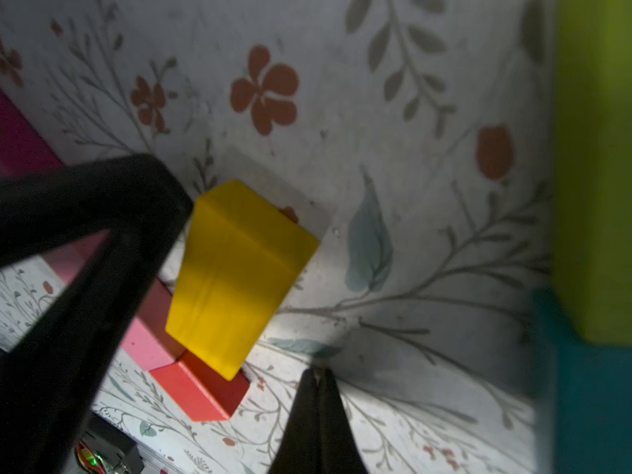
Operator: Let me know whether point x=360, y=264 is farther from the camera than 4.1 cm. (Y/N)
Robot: Y
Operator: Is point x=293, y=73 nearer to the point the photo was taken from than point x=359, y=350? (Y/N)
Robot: Y
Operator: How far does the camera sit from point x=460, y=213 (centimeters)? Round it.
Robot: 5 cm
